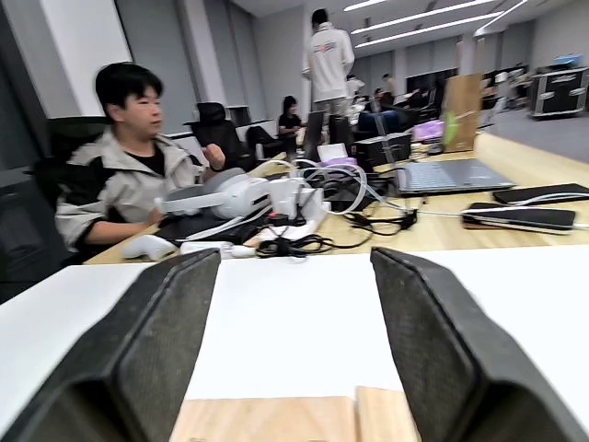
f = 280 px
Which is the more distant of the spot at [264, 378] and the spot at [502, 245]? spot at [502, 245]
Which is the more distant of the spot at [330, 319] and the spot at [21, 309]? spot at [21, 309]
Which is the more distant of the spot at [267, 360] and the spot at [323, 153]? spot at [323, 153]
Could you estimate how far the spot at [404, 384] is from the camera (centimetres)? 7.5
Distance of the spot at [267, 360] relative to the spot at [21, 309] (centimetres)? 48.0
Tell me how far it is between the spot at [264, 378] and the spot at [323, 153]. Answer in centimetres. 90.8
